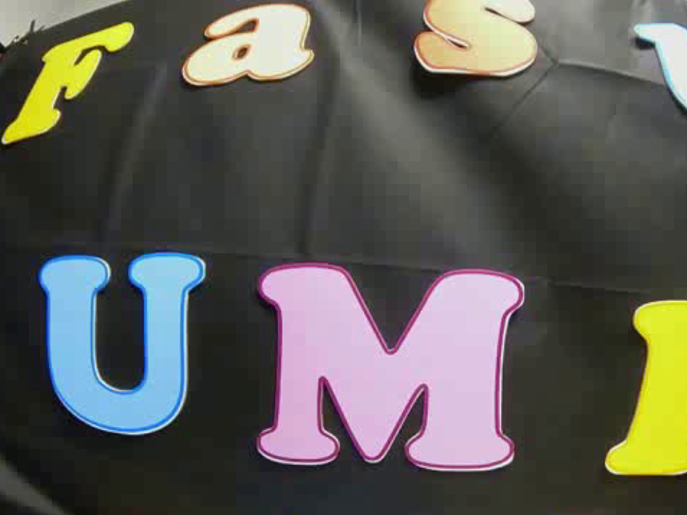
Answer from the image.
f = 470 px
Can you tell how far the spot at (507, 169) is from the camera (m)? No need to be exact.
approx. 0.64 m
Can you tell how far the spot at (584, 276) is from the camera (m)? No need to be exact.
approx. 0.58 m
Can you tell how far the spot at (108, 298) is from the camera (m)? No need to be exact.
approx. 0.70 m
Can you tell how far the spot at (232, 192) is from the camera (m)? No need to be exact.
approx. 0.71 m
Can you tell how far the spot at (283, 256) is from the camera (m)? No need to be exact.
approx. 0.67 m
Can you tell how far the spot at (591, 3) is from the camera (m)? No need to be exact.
approx. 0.71 m
